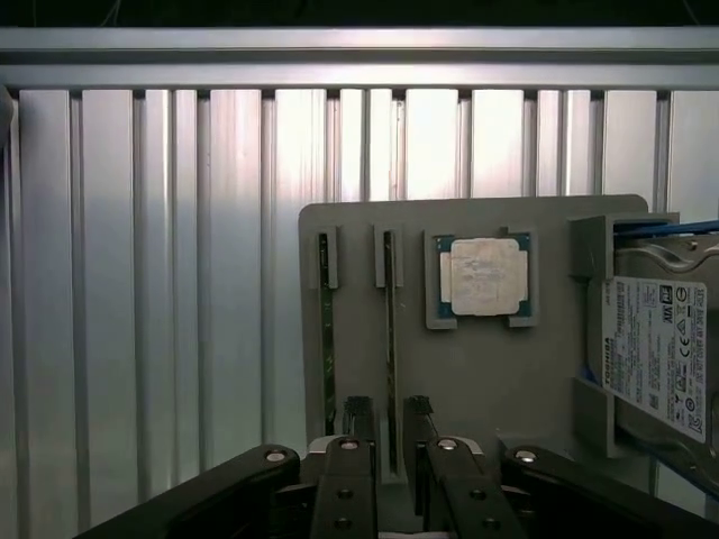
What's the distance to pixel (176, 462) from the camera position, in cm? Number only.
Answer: 27.6
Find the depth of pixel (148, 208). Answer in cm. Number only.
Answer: 27.1
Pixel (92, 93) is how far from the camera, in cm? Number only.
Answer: 26.9
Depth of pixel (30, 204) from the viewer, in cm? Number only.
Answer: 27.2
